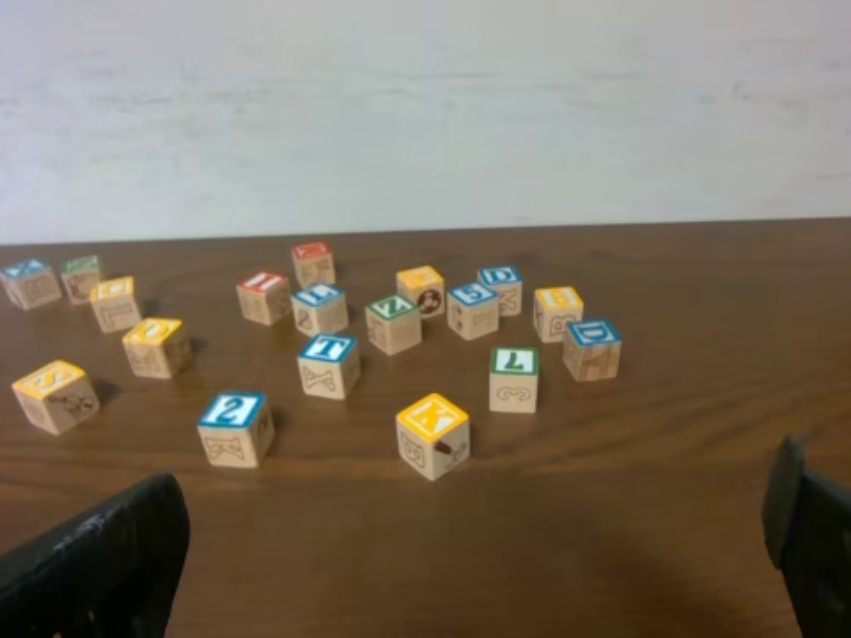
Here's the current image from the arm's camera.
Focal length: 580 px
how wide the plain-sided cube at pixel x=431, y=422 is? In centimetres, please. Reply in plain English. The plain-sided cube at pixel x=431, y=422 measures 4.6 centimetres across.
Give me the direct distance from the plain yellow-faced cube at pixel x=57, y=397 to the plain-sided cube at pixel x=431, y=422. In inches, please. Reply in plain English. The segment joining the plain yellow-faced cube at pixel x=57, y=397 and the plain-sided cube at pixel x=431, y=422 has a length of 9.0 inches.
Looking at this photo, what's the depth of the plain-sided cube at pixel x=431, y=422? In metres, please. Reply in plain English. Seen from the camera, the plain-sided cube at pixel x=431, y=422 lies at a depth of 0.314 metres.
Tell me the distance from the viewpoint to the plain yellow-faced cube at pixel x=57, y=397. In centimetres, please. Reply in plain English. The distance between the lens and the plain yellow-faced cube at pixel x=57, y=397 is 34.2 centimetres.
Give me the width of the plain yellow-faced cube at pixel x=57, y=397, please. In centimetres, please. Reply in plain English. The plain yellow-faced cube at pixel x=57, y=397 is roughly 3.9 centimetres across.
